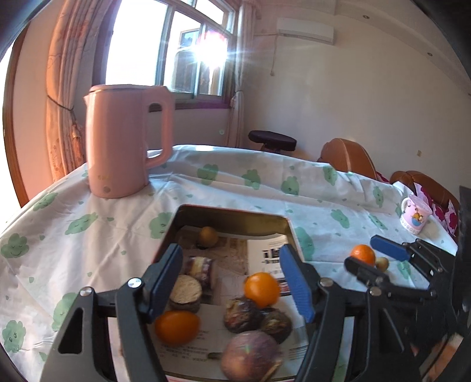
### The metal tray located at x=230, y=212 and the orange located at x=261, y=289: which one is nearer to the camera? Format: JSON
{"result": "orange"}

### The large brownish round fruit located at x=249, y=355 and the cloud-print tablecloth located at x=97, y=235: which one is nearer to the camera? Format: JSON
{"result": "large brownish round fruit"}

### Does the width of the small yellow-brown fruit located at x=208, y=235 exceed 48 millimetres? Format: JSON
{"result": false}

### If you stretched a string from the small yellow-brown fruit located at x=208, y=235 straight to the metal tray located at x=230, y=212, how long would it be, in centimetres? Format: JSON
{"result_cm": 4.2}

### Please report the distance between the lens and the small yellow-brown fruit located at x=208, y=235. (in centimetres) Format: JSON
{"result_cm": 22.1}

